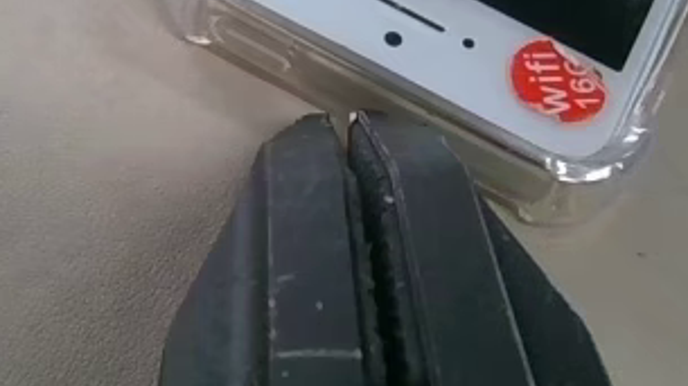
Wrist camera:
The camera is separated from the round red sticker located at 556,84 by 4 in.
